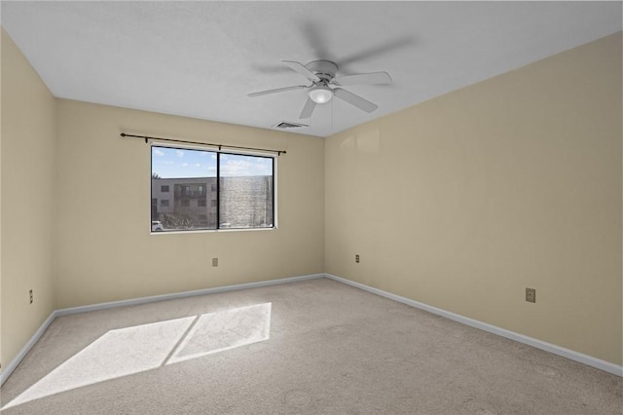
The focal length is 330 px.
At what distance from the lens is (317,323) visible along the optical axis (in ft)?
10.9

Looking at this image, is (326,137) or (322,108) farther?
(326,137)

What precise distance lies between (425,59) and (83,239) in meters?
4.03

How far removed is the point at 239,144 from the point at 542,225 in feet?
12.3

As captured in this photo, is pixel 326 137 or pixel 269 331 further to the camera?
pixel 326 137

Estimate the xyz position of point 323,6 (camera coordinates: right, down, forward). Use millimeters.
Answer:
(75, -1233, 2002)

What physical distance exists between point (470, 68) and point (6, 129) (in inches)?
144

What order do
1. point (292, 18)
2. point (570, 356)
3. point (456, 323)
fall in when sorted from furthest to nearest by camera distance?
1. point (456, 323)
2. point (570, 356)
3. point (292, 18)

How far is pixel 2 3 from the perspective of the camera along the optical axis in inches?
77.4

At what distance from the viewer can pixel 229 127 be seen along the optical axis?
464 centimetres

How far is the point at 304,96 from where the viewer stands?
360cm

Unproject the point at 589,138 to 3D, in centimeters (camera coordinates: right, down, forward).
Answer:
(209, -52, 246)

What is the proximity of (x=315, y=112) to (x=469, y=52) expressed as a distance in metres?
1.97

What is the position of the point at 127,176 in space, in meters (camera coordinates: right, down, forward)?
(-2.24, -0.37, 3.96)

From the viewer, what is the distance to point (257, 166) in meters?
5.05

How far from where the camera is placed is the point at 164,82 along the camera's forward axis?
3.17 metres

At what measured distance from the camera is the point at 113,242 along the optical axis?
153 inches

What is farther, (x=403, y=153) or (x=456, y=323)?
(x=403, y=153)

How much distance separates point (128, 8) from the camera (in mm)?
2021

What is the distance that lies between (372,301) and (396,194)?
4.55 feet

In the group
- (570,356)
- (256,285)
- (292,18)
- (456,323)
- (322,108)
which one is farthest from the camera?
(256,285)

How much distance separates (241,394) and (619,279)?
107 inches

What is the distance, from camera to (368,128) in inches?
181
